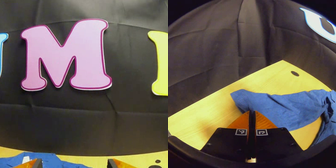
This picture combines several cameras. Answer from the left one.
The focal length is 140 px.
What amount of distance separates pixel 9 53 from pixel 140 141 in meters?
0.696

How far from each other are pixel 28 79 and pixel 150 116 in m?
0.507

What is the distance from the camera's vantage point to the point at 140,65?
1.554 feet

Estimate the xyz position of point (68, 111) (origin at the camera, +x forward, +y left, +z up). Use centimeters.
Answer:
(49.3, 5.9, -11.5)

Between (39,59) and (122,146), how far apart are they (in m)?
0.518

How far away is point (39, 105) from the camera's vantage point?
0.498 m

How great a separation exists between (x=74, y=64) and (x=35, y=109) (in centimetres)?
24.8

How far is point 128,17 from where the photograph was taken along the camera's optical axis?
49.0 centimetres

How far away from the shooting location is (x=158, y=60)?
472 millimetres

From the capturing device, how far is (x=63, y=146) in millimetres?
506

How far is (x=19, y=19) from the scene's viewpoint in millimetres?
506

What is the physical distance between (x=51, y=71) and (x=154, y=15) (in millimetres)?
556

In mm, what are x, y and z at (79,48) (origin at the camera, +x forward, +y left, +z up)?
(478, 14, 148)

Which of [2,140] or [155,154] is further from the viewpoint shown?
[2,140]

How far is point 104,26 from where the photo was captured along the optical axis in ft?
1.543

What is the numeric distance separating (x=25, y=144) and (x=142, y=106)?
1.756 feet

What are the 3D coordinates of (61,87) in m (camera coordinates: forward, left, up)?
(0.488, 0.080, -0.014)

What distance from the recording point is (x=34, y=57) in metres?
0.489

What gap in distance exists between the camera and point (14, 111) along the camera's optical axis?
50.5 cm
